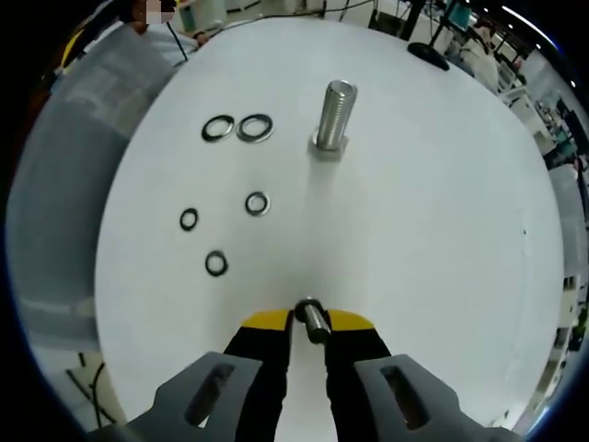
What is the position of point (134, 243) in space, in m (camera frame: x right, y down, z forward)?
(-0.152, 0.017, 0.130)

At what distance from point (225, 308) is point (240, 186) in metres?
0.092

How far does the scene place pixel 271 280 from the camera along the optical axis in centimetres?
12.9

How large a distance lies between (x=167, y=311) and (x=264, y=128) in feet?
0.585

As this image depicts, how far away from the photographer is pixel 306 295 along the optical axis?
0.418ft

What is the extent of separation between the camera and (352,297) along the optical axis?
0.128 metres

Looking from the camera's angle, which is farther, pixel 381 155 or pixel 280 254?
pixel 381 155

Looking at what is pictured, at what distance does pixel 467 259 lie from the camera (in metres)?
0.138

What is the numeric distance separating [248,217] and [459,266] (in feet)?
0.630

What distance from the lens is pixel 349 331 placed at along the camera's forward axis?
0.261ft

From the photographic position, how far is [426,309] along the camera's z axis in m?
0.126

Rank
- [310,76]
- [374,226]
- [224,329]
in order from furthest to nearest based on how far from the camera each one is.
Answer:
1. [310,76]
2. [374,226]
3. [224,329]

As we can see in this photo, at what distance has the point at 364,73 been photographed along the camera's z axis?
0.635 feet

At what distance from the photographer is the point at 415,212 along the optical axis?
14.6 centimetres

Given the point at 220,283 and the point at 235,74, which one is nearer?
the point at 220,283

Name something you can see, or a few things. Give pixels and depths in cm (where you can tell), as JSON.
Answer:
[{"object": "large washers", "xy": [218, 128], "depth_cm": 16.0}, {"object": "large bolt", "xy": [333, 116], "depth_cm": 11.2}, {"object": "small washer", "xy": [257, 203], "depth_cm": 14.2}, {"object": "small bolt", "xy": [312, 321]}]

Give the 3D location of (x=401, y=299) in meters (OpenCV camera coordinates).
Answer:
(0.077, 0.058, 0.128)

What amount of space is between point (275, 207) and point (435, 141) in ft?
0.633
